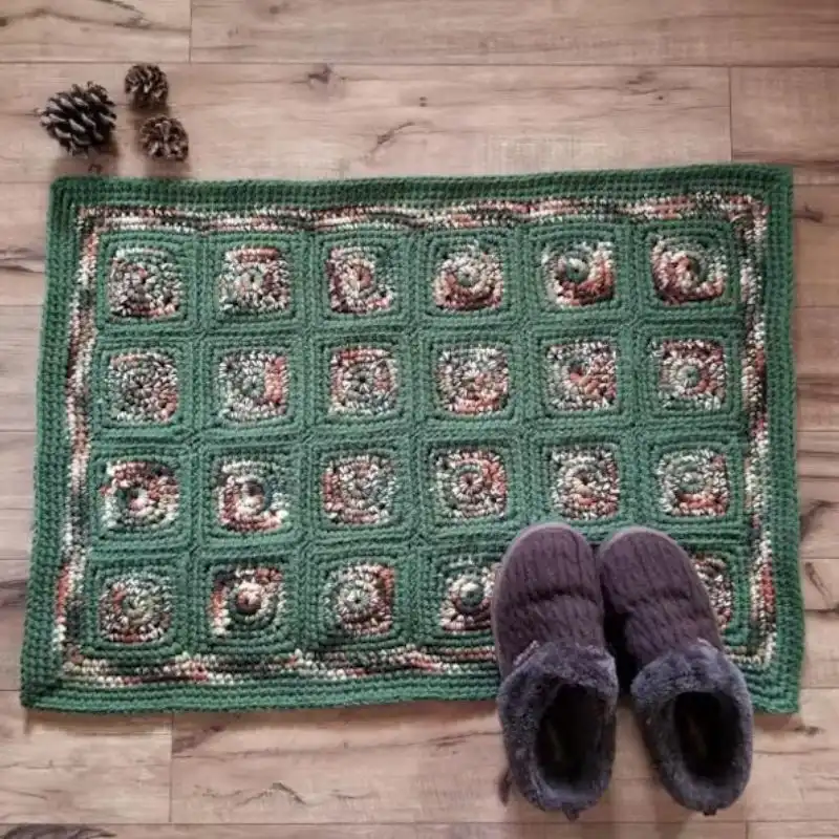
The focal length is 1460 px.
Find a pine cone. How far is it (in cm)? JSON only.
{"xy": [80, 117], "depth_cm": 135.3}
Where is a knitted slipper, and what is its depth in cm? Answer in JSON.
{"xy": [555, 669], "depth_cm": 128.8}
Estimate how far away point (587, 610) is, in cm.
132.3
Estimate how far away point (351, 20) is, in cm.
139.1
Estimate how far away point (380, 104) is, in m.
1.390
